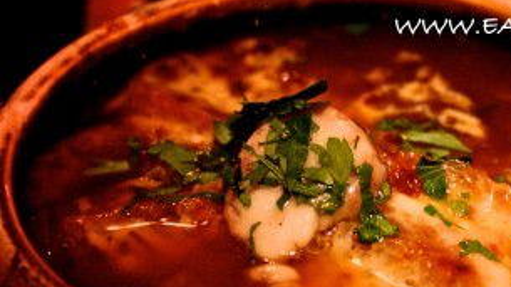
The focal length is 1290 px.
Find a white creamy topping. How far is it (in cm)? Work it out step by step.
Position in the image: (297, 215)
Edge pixels: (245, 240), (364, 131)
Size in the image = √((364 - 245)² + (240 - 131)²) = 161 px
Physical size ≈ 2.9 cm
Depth = focal length × physical size / size in the image = 1290 × 2.9 / 161 = 23.2 cm
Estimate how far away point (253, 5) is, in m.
0.299
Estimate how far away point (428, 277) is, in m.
0.230
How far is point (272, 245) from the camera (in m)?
0.232
